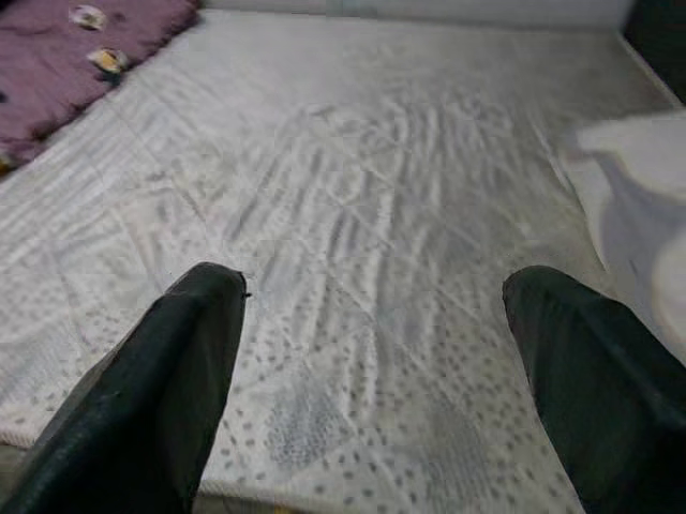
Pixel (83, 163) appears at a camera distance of 0.738 m.
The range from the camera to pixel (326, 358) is 0.466 m.
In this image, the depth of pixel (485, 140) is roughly 0.792 m.
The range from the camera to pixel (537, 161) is 0.748 m.
